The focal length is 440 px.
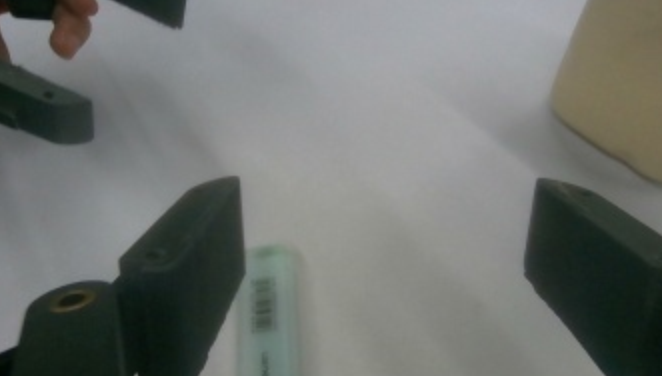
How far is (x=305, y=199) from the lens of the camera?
8.88 inches

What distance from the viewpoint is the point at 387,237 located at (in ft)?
0.687

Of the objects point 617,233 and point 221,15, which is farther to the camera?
point 221,15

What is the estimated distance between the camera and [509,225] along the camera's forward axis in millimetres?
206

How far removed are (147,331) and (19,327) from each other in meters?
0.183

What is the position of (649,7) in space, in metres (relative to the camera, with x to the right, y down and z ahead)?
(0.120, -0.068, 0.156)

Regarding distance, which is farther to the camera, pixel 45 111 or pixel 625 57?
pixel 625 57

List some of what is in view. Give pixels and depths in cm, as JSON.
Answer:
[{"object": "highlighter", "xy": [267, 333], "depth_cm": 17.6}]

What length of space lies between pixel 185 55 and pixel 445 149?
0.606ft

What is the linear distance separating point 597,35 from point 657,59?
0.085ft

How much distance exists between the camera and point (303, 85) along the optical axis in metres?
0.269

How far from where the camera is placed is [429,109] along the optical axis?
0.249 m

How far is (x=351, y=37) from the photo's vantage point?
0.289m

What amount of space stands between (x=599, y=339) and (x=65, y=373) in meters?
0.083

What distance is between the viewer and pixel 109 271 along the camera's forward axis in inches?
8.46

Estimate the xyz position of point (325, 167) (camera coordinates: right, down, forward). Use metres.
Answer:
(-0.003, -0.012, 0.235)

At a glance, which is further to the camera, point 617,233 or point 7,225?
point 7,225

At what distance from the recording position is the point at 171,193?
9.28 inches
